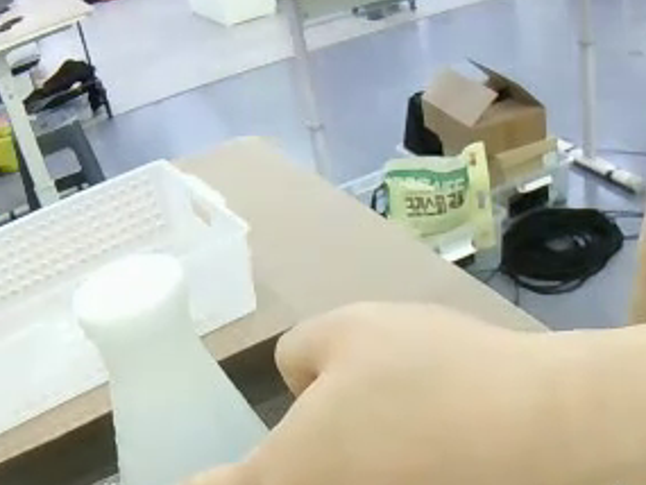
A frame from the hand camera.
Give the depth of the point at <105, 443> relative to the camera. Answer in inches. 20in.
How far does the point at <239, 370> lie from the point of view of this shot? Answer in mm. It's roughly 544mm from the lens.
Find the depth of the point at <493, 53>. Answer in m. It's about 4.02m away.
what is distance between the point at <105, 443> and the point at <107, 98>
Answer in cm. About 412cm.
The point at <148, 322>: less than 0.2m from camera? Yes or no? No
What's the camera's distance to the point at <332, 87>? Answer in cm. 396cm from the camera.
